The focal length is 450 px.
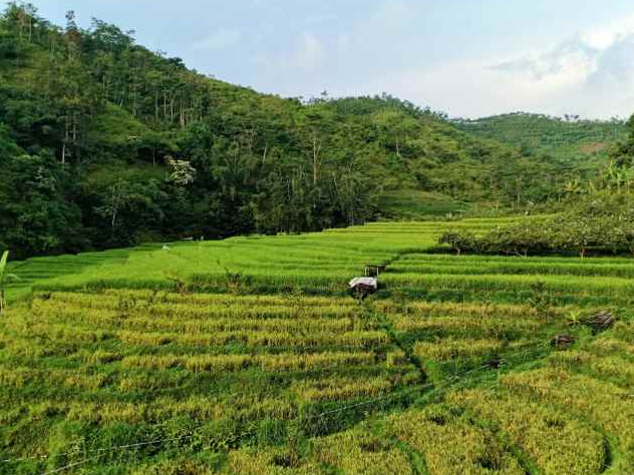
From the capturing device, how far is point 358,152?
69.4 metres

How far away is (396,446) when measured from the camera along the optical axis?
8.70 metres

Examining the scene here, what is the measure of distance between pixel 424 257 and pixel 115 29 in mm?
80348

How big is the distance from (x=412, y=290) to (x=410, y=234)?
1119 centimetres

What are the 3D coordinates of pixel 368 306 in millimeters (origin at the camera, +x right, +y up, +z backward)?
(1693, -2234, -14646)

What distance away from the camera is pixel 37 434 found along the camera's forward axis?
942 cm

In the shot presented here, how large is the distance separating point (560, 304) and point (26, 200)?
34.1 m

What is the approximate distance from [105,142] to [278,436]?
4528 cm

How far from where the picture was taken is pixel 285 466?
8.33 m

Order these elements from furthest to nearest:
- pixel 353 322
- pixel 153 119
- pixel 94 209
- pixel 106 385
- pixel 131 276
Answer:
1. pixel 153 119
2. pixel 94 209
3. pixel 131 276
4. pixel 353 322
5. pixel 106 385

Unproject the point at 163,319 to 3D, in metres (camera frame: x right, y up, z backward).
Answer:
(-4.71, -2.50, -13.87)

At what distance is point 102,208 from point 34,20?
161ft

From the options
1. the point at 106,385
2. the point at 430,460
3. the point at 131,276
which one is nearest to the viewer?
the point at 430,460

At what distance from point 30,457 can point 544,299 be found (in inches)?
562

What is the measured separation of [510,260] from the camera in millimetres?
17973

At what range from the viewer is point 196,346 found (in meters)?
12.5

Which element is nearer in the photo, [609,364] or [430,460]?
[430,460]

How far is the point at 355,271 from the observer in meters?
16.9

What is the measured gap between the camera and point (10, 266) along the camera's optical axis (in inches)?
901

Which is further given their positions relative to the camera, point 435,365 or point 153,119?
point 153,119

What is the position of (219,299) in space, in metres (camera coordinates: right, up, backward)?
(-3.30, -2.07, -15.22)

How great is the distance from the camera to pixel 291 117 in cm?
7838

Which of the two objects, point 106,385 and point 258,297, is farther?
point 258,297
